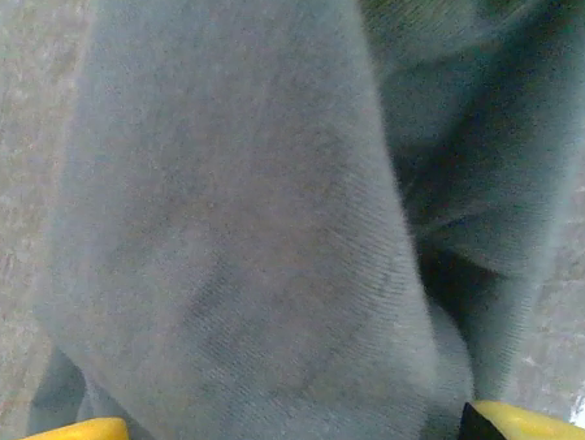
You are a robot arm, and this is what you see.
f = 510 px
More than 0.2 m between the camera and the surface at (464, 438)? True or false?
False.
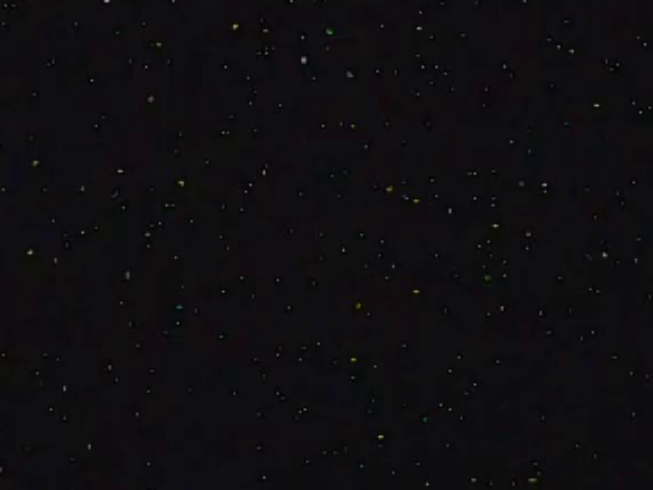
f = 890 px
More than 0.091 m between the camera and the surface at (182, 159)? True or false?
False.
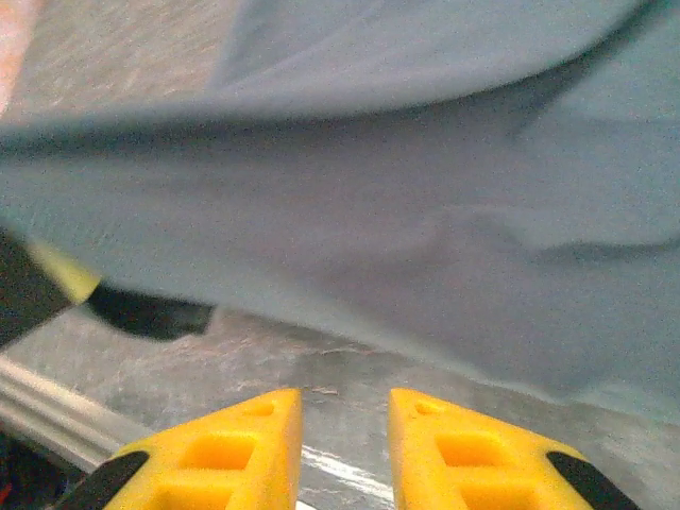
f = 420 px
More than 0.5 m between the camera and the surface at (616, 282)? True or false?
False.
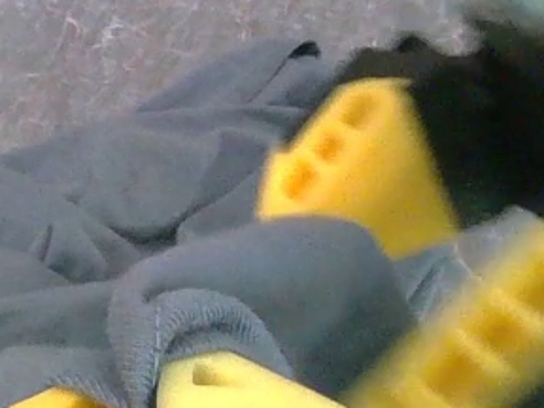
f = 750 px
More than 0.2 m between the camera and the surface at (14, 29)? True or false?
True.
